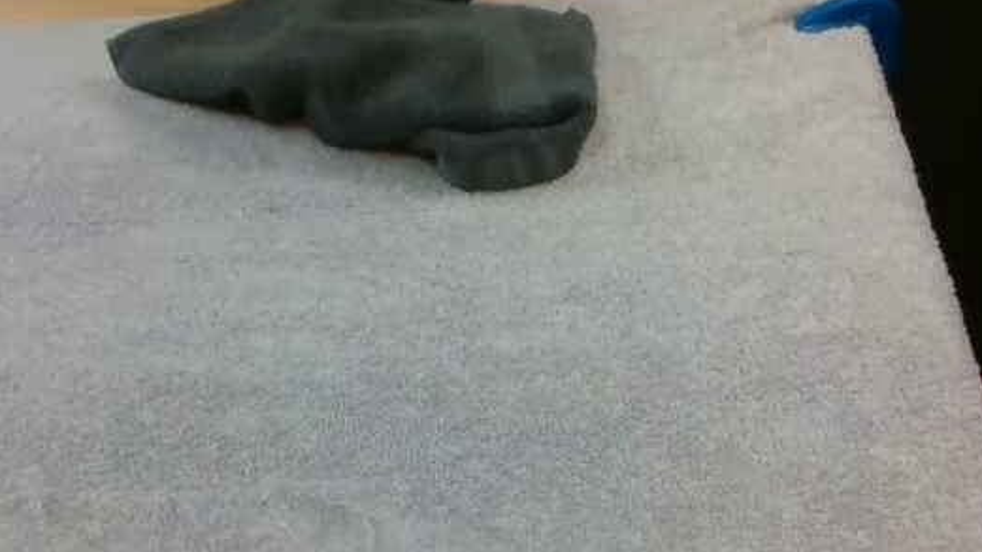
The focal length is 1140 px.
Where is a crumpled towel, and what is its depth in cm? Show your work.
Location: (381, 55)
Opposite edges: (117, 71), (594, 71)
Size in pixels = 594 - 117 = 477 px
True size: about 25.3 cm
Depth = focal length * true size / size in pixels = 1140 * 25.3 / 477 = 60.5 cm
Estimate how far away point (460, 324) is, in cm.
48.1
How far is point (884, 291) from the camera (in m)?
0.481
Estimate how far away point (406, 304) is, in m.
0.491
